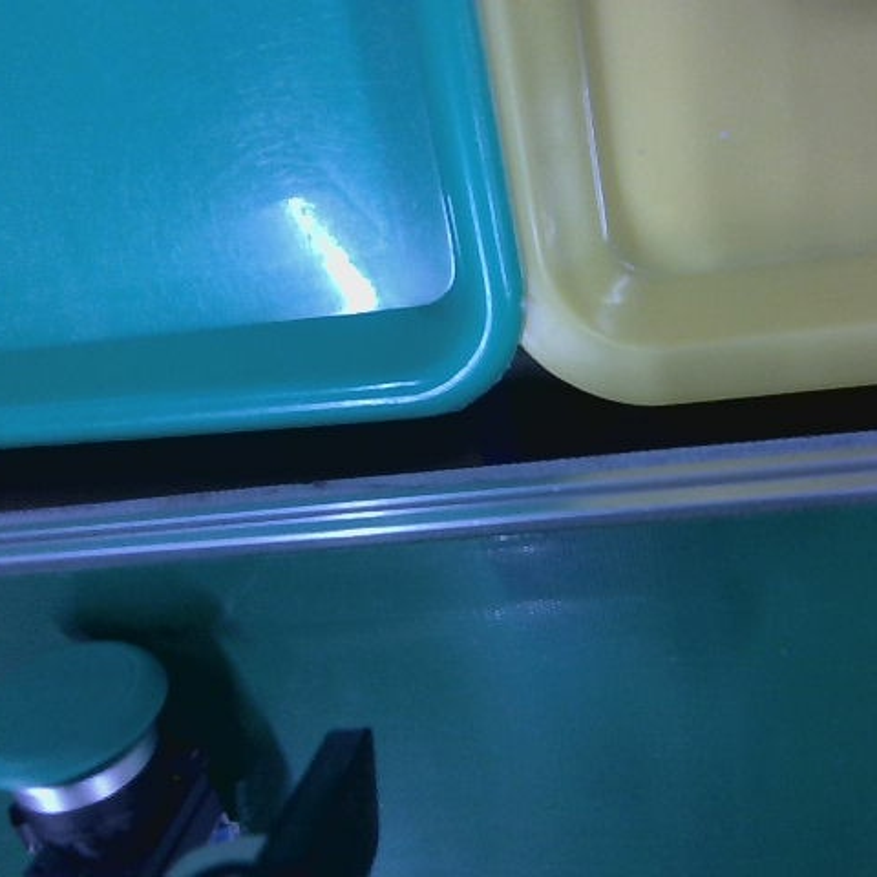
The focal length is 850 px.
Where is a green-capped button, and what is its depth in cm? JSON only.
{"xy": [79, 704], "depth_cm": 19.9}
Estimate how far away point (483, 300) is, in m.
0.185
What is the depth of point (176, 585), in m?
0.182
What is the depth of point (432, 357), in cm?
19.7
